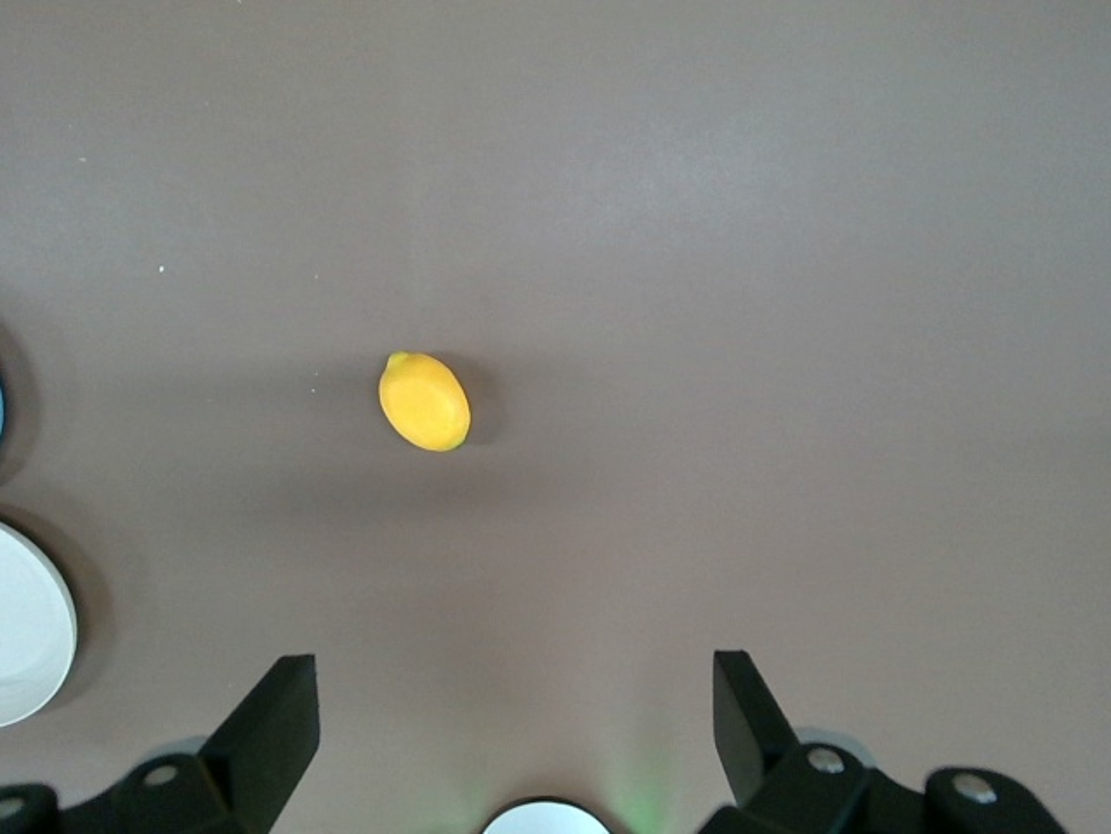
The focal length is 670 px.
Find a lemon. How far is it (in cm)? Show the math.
Position in the image: (422, 398)
Endpoints: (399, 353), (447, 449)
Size in the image = sqrt((447 - 399)**2 + (449 - 353)**2) = 107 px
True size ~ 8.6 cm
Depth = focal length * true size / size in the image = 670 * 8.6 / 107 = 53.9 cm
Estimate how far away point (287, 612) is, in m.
0.63
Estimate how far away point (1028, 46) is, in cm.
51.5
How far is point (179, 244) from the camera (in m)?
0.56
